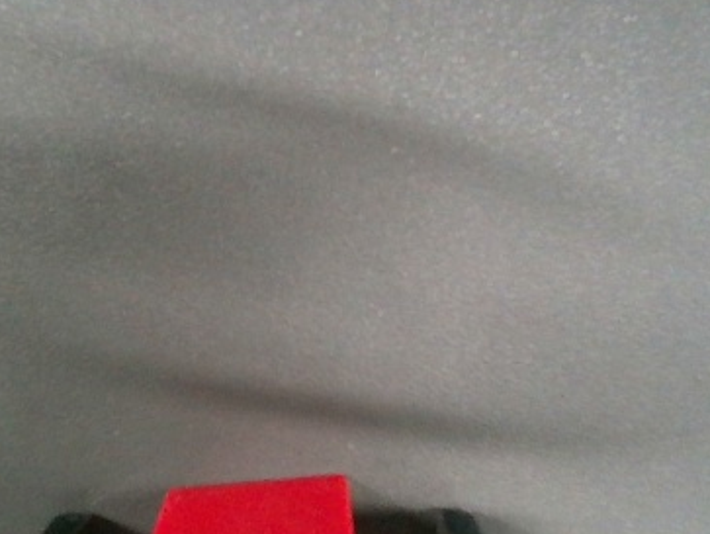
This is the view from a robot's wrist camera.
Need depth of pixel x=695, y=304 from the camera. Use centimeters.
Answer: Roughly 14.7 cm
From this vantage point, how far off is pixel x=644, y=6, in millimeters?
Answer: Roughly 137 mm
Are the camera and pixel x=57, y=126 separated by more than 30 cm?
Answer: No
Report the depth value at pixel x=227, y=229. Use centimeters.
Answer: Roughly 13.7 cm
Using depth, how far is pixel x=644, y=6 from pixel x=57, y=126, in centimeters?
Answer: Roughly 10.5 cm
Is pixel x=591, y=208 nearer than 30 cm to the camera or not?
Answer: Yes
